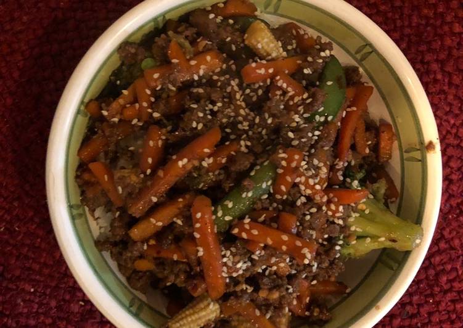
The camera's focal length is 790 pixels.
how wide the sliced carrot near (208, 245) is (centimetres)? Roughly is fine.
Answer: 1 cm
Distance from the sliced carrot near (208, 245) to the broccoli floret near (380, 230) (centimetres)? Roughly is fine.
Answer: 9 cm
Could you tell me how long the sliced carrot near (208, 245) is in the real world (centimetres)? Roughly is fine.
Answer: 5 cm
